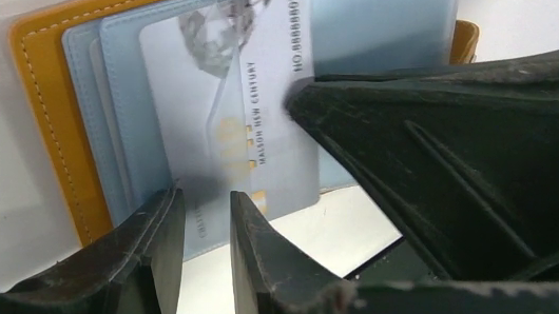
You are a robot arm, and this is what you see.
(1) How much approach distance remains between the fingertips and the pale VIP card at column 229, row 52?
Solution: Moving straight along its axis, the tool tip reaches the level of the pale VIP card at column 229, row 52 after 28 mm.
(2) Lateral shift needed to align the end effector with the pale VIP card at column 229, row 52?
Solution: The off-center distance of the pale VIP card at column 229, row 52 from the gripper centerline is 8 mm to the right.
